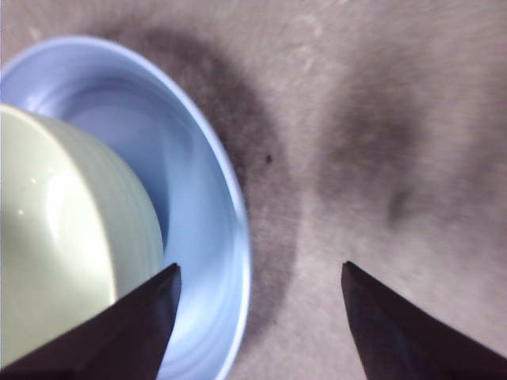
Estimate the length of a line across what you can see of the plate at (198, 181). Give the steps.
True size ≈ 16.6 cm
Opposite edges: (62, 38), (238, 348)
Apparent size = √((238 − 62)² + (348 − 38)²) = 356 px
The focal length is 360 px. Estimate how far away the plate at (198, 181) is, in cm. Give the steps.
Depth = focal length × true size ÷ apparent size = 360 × 16.6 ÷ 356 = 16.8 cm
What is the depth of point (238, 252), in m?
0.17
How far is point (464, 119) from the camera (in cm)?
12.9
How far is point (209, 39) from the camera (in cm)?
16.7
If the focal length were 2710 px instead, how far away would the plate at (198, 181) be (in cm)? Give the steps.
Depth = focal length × true size ÷ apparent size = 2710 × 16.6 ÷ 356 = 126.4 cm
